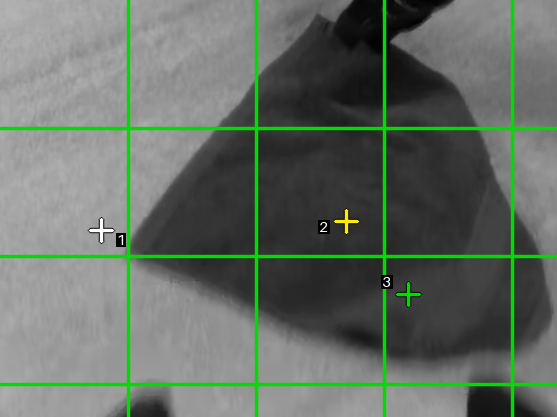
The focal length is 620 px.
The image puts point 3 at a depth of 14.6 in.
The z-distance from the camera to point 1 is 14.9 in.
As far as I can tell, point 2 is 16.1 in from the camera.
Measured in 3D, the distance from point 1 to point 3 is 7.5 in.
